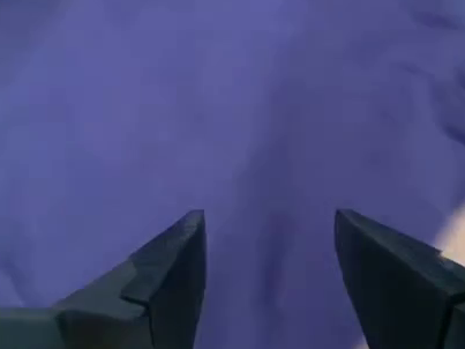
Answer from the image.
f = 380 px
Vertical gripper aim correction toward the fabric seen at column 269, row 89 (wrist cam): up
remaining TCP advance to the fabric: 7.8 cm
